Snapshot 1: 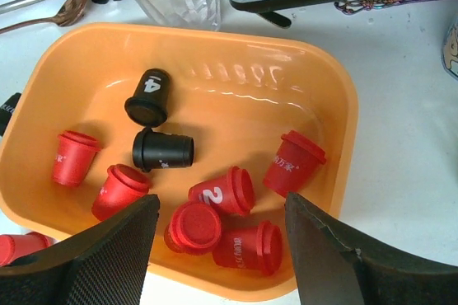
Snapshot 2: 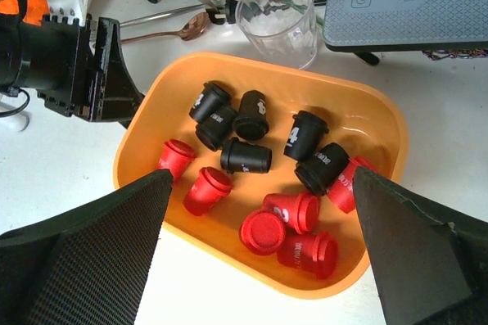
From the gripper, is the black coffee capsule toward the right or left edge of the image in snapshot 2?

right

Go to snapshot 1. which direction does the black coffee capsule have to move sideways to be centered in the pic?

right

